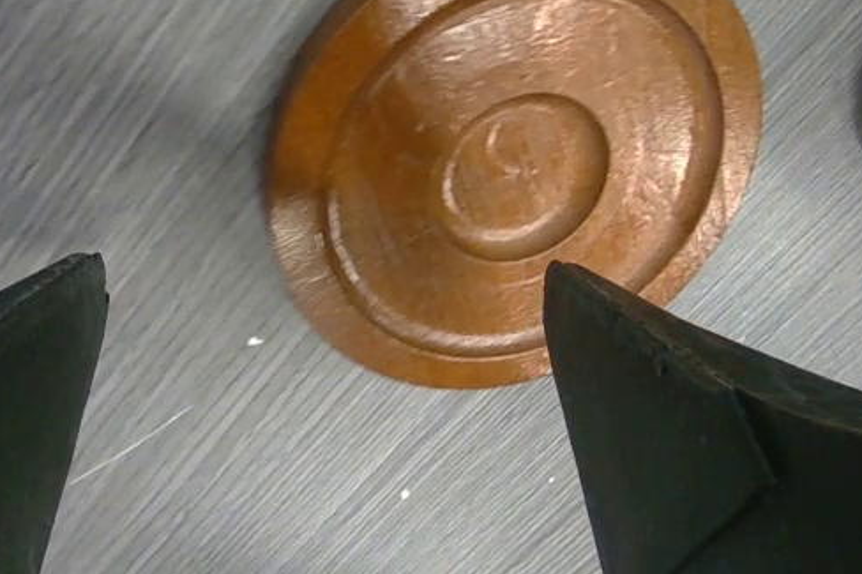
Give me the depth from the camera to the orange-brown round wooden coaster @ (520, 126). 15.7 cm
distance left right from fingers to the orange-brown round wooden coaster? 4.0 cm to the right
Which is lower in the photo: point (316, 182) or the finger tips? the finger tips
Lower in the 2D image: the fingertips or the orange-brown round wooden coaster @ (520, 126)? the fingertips
